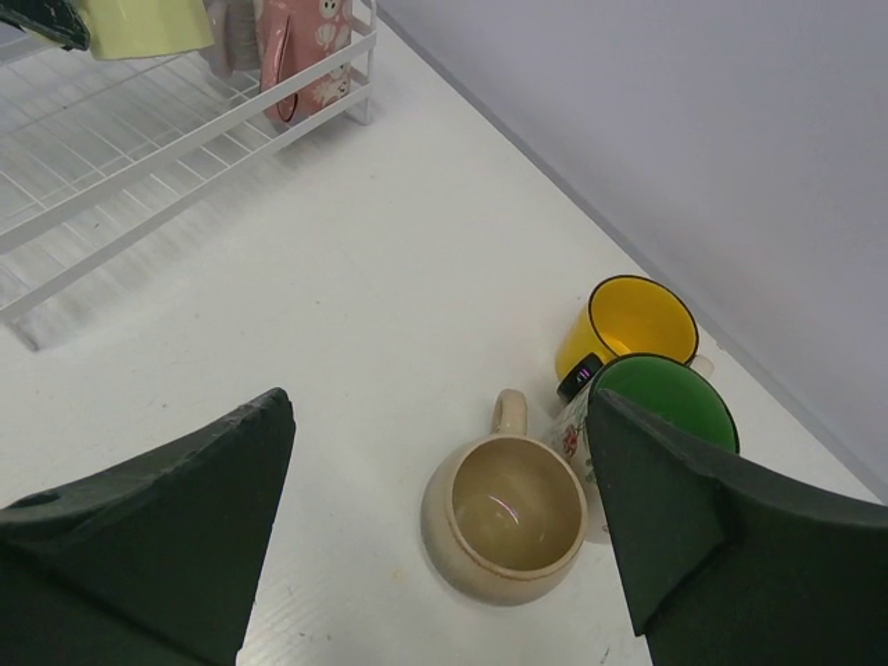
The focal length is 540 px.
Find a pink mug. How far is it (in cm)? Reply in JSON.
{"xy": [300, 31], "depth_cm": 46.0}
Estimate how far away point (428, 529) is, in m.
0.326
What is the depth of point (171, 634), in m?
0.084
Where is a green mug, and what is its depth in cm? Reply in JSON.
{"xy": [661, 385], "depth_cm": 37.4}
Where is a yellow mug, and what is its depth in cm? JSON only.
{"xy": [128, 28], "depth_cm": 35.6}
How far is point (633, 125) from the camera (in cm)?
53.4
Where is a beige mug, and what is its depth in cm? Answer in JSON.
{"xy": [504, 502], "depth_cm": 38.7}
